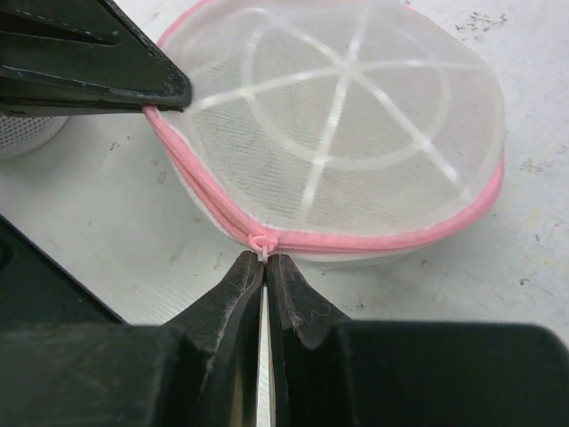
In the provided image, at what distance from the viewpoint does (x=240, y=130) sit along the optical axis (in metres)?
0.159

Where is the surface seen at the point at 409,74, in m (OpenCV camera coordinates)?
(0.054, -0.061, 0.169)

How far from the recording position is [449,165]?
0.161 m

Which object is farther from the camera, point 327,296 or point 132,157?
point 132,157

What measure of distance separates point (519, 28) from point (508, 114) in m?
0.078

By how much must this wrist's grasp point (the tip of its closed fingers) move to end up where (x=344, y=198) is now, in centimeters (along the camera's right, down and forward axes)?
(3.1, -2.4, 0.4)

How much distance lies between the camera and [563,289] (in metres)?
0.246

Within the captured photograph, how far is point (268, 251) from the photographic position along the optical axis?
0.138 metres

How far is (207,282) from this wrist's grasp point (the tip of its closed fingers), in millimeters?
152

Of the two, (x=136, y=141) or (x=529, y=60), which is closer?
(x=529, y=60)

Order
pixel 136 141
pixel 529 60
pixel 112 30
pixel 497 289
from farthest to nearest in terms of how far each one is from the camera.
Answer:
1. pixel 136 141
2. pixel 529 60
3. pixel 497 289
4. pixel 112 30

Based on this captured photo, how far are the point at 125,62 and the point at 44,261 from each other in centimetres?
24.1

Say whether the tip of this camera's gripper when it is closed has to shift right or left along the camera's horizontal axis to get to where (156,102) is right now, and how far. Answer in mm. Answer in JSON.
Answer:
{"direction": "left", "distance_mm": 46}

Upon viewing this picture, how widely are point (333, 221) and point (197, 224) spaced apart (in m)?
0.177

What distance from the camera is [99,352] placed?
3.2 cm

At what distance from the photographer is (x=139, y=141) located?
0.338m

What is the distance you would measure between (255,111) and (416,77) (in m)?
0.072

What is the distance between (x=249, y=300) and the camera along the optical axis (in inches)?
3.70

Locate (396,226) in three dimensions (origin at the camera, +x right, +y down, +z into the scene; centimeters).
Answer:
(4.3, 0.5, 15.3)

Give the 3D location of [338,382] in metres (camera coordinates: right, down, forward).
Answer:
(0.005, 0.016, 0.036)

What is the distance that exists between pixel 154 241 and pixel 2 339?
0.940 ft

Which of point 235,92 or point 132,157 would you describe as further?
point 132,157

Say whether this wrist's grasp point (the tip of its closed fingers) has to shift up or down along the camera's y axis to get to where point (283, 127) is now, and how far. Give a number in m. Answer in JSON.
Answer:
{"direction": "up", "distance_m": 0.053}

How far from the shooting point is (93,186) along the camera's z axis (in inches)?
13.14

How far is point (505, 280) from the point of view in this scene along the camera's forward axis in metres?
0.253

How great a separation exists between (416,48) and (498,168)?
0.210 ft

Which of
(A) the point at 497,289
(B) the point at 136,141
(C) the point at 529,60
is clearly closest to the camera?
(A) the point at 497,289
